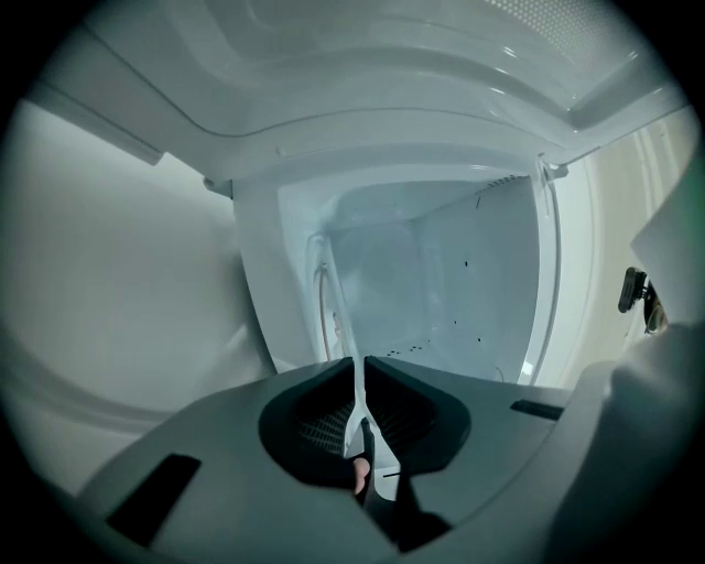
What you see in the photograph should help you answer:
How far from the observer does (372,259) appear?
12.22 inches

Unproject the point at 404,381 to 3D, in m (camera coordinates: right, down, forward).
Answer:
(0.024, 0.049, 0.070)

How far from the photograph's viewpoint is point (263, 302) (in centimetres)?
9.5

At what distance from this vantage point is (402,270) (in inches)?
12.47

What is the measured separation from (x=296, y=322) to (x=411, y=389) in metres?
0.074

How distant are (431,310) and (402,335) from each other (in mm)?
80

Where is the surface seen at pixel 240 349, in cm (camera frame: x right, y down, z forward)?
(-7.9, 4.9, 9.8)

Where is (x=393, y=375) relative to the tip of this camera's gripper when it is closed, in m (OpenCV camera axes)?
(0.013, -0.004, -0.033)

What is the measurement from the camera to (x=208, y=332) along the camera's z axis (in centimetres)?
7.6

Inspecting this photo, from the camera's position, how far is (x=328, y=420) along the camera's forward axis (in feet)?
0.249

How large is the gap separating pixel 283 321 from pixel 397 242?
26.4 cm

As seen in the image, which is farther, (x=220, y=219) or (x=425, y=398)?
(x=220, y=219)

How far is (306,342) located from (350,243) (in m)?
0.228

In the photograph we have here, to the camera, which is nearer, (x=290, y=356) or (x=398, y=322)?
(x=290, y=356)

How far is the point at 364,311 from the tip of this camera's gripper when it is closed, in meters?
0.213

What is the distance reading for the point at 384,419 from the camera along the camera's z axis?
8.0 cm

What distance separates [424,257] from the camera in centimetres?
30.8

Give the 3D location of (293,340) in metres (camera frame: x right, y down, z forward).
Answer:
(-0.039, 0.040, 0.100)

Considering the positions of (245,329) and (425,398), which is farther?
(245,329)

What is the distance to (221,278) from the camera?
0.095m

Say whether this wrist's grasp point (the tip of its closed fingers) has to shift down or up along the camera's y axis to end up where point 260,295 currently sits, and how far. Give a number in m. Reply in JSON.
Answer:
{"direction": "up", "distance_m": 0.043}

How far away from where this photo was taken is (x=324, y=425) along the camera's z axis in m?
0.072

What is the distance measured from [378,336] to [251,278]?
290mm

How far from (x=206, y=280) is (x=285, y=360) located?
0.237 ft

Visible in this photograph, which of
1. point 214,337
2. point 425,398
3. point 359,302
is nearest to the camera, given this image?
point 425,398

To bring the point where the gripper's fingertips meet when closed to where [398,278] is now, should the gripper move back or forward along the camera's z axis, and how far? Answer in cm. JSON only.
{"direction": "forward", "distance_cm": 20.9}

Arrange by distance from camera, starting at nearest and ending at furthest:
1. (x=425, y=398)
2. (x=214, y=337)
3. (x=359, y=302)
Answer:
(x=425, y=398), (x=214, y=337), (x=359, y=302)
